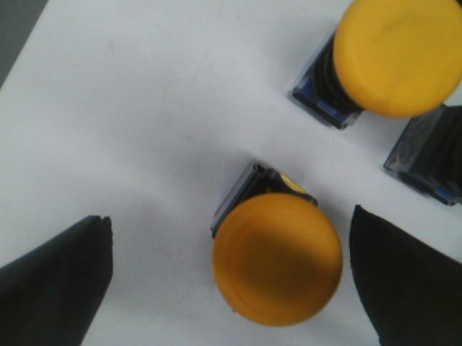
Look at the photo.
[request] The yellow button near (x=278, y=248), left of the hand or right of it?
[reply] Right.
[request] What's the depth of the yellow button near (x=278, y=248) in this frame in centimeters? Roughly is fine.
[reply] 10 centimeters.
